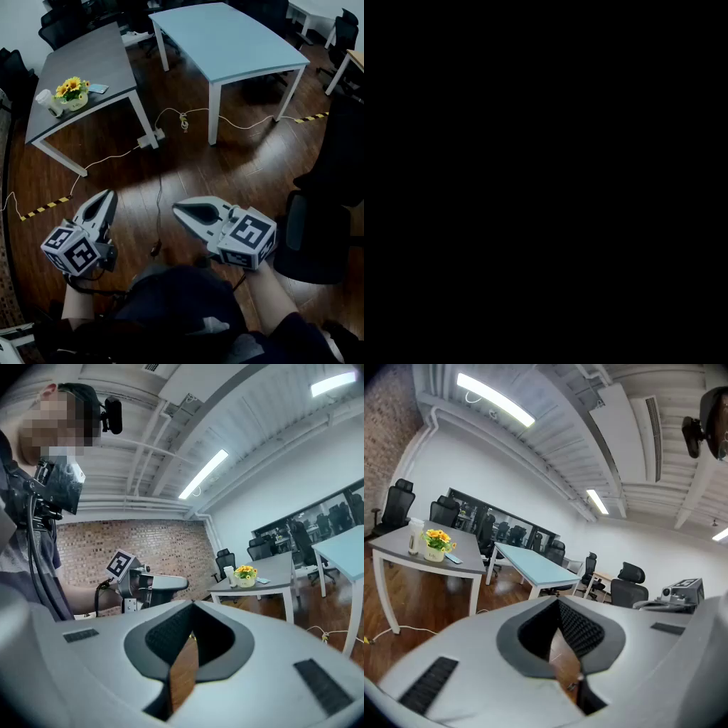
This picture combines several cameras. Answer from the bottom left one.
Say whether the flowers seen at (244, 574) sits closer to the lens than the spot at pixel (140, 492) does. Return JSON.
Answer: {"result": true}
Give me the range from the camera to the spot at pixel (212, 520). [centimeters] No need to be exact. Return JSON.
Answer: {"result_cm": 312}
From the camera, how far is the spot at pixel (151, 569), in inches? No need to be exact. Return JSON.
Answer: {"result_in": 82}
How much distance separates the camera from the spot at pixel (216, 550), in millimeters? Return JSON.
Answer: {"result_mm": 3082}
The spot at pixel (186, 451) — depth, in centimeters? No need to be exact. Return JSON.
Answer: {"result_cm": 126}
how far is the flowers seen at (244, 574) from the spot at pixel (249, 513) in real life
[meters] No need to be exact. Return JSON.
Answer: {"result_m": 2.11}
